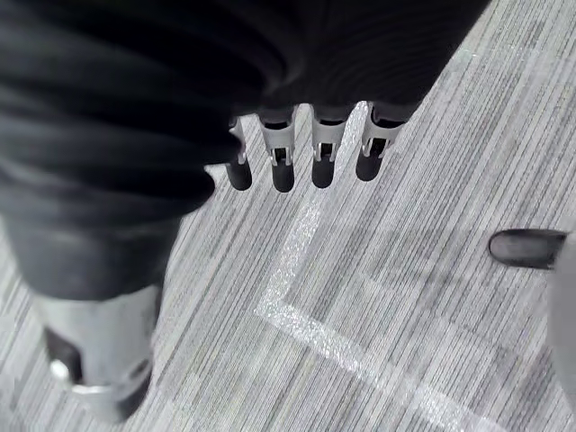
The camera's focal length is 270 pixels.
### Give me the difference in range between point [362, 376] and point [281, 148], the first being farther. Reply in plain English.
The distance from the camera to point [362, 376] exceeds that to point [281, 148] by 14.2 inches.

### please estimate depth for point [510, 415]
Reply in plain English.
The camera is separated from point [510, 415] by 17.3 inches.

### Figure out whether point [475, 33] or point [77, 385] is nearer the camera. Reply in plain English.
Comparing how far point [77, 385] and point [475, 33] are from the camera, the nearer is point [77, 385].

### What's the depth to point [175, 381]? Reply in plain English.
The estimated depth of point [175, 381] from the camera is 25.3 inches.

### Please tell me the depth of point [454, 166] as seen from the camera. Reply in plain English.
Looking through the camera, point [454, 166] is about 20.0 inches away.

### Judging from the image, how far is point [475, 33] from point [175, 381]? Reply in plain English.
The estimated distance from point [175, 381] to point [475, 33] is 38.8 inches.

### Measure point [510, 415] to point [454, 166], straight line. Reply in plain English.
Between point [510, 415] and point [454, 166], the distance is 17.0 inches.

